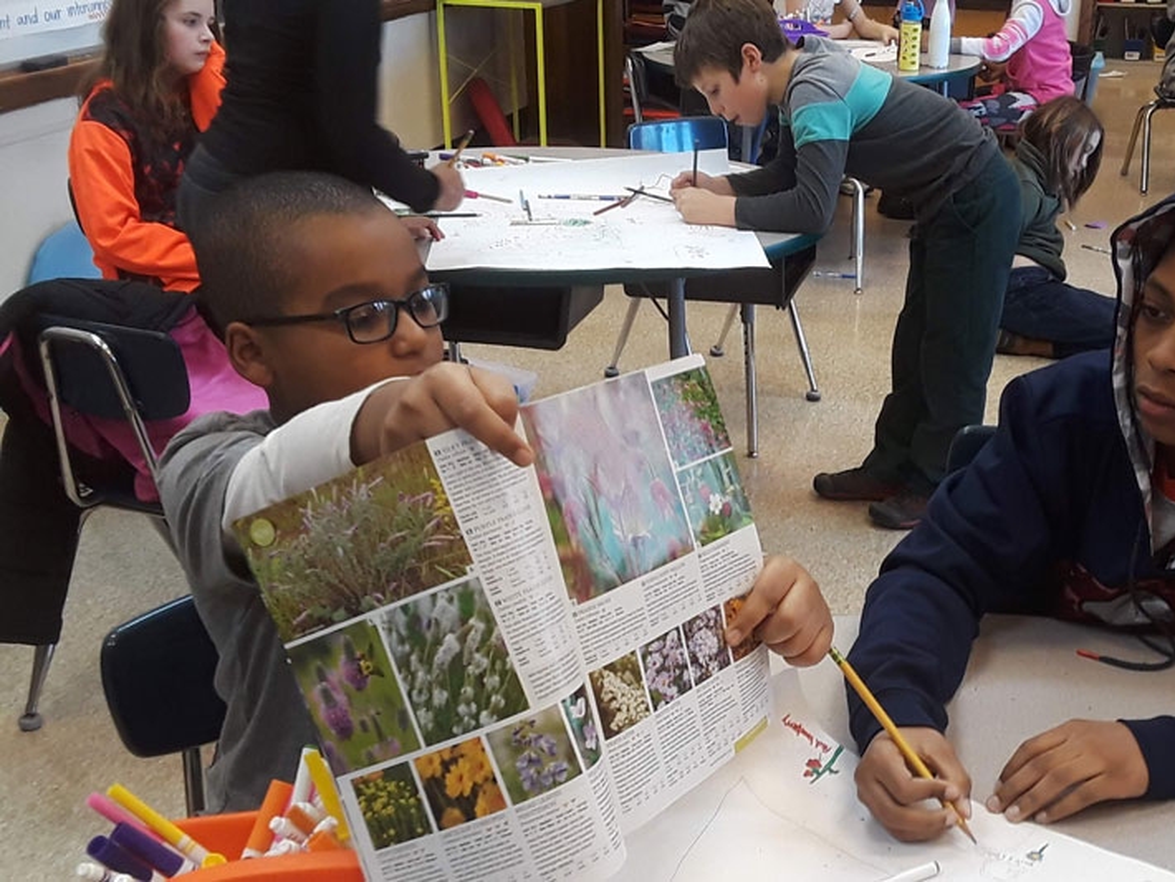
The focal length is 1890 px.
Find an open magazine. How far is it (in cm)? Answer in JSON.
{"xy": [523, 629], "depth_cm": 114.9}
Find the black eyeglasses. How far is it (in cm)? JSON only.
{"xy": [376, 315], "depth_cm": 148.1}
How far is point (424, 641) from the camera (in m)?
1.122
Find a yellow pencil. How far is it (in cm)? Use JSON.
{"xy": [894, 732], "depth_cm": 134.5}
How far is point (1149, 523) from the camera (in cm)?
167.3
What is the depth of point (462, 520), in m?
1.123
